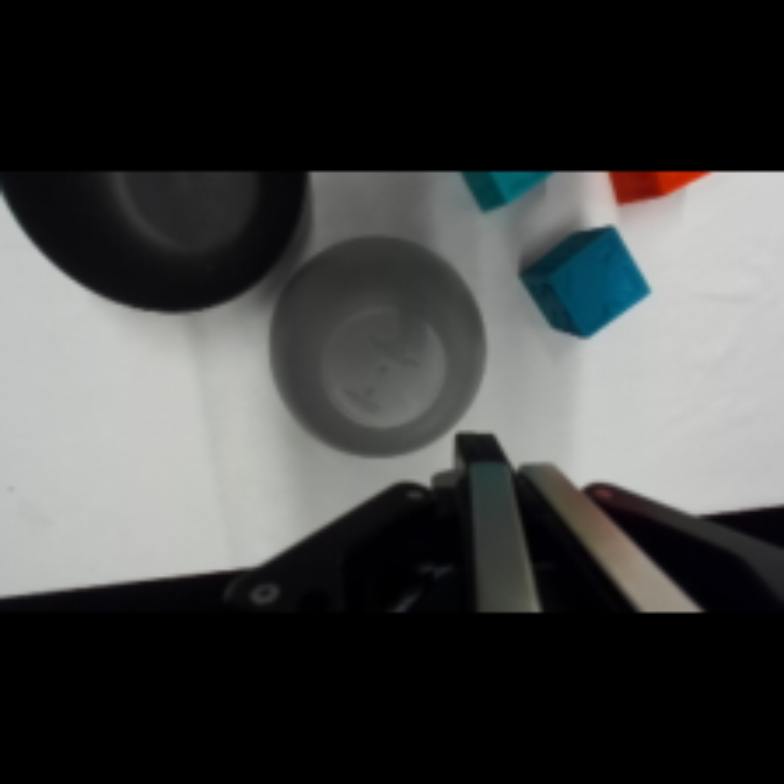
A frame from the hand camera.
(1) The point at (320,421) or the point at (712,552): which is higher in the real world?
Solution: the point at (712,552)
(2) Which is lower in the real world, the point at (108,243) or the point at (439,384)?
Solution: the point at (108,243)
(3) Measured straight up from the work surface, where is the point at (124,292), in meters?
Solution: 0.051 m
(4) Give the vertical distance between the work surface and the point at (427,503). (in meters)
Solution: 0.250 m
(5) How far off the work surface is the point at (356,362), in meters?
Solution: 0.061 m
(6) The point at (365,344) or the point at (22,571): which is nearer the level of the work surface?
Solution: the point at (22,571)
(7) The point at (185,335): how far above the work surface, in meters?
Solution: 0.000 m
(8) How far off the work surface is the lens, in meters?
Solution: 0.344 m
